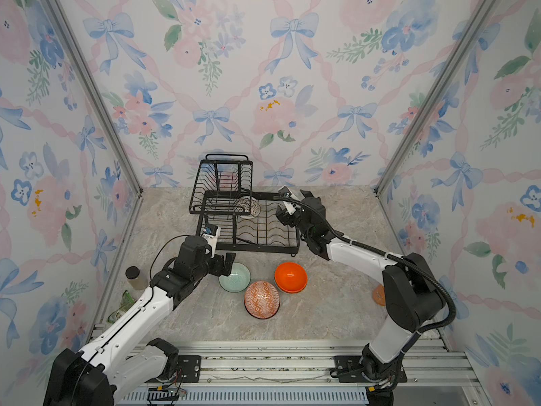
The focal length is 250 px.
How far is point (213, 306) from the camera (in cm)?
87.8
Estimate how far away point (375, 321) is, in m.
0.848
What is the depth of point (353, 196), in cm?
121.2
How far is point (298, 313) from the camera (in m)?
0.866
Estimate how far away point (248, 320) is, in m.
0.845
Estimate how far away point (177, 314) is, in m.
0.858
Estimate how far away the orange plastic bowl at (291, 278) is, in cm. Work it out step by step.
Actual size ≈ 12.5 cm
Edges: (274, 278), (308, 278)
Size in pixels = 308 - 274 = 34 px
Distance from the camera = focal length · actual size / size in pixels = 250 · 12.5 / 34 = 91.9 cm
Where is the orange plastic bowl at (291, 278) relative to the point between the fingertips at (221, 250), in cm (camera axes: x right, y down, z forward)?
23.9, 10.7, 7.2
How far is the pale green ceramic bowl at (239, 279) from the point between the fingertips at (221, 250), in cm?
16.6
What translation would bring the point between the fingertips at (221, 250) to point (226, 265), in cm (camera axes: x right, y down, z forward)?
2.0, 3.1, -8.9
